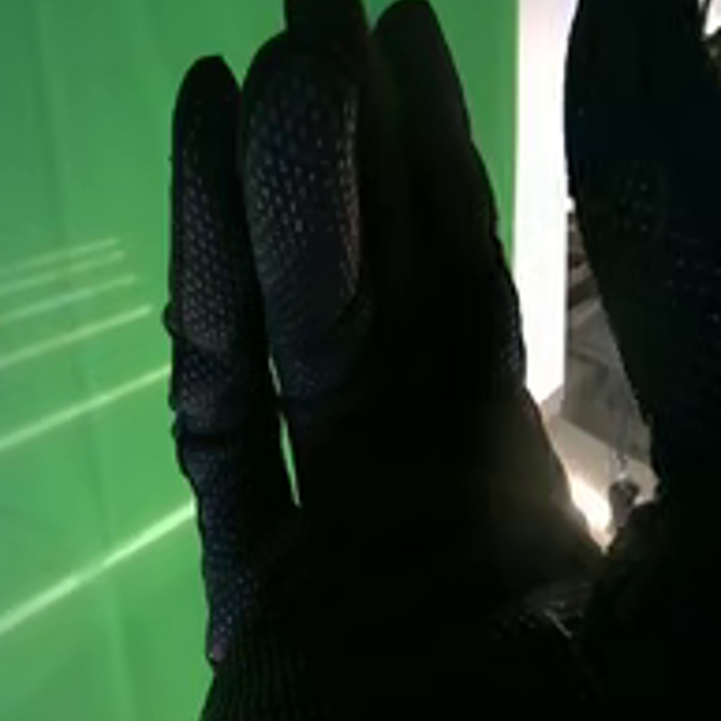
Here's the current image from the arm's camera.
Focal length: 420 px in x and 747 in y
<question>Camera-wise, the point at (x=506, y=102) or the point at (x=102, y=188), which is closer?
a. the point at (x=102, y=188)
b. the point at (x=506, y=102)</question>
<answer>a</answer>
<question>Estimate how far from the lens the point at (x=39, y=345) is.
a. 64.7 cm
b. 106.8 cm</question>
<answer>a</answer>
<question>Say how far the point at (x=102, y=188) is from the point at (x=39, y=345).
a. 16.2 cm
b. 11.0 cm
c. 7.4 cm</question>
<answer>a</answer>
